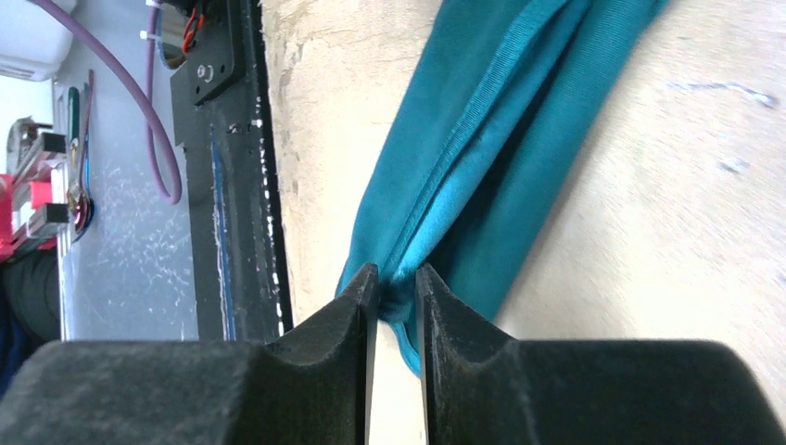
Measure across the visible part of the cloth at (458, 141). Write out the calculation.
True size ≈ 7.7 cm
Opposite edges: (399, 109), (557, 195)
Apparent size = √((557 - 399)² + (195 - 109)²) = 180 px
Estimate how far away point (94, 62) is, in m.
0.51
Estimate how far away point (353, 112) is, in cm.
22.5
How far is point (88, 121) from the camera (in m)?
0.52
